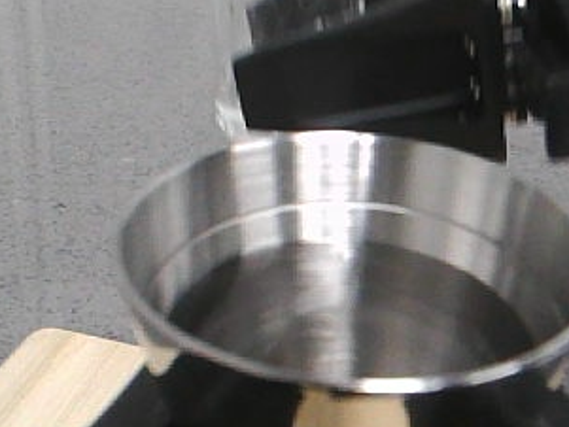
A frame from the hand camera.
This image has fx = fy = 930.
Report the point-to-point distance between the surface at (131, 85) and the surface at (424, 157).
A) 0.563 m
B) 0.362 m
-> A) 0.563 m
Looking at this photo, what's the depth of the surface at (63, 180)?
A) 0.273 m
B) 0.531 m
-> B) 0.531 m
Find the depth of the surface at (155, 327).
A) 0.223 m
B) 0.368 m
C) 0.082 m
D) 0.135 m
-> C) 0.082 m
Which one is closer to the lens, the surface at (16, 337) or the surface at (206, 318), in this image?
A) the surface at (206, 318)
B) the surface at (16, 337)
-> A) the surface at (206, 318)
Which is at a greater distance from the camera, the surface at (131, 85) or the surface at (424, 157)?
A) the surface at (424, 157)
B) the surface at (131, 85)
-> B) the surface at (131, 85)
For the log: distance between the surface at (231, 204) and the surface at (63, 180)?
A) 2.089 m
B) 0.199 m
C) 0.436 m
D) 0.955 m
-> C) 0.436 m
